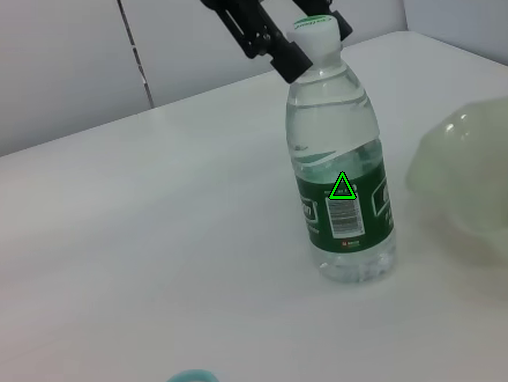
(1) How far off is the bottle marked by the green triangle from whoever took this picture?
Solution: Close to 440 mm.
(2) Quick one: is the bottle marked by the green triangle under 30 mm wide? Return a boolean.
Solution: False
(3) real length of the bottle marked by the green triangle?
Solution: Looks like 179 mm.
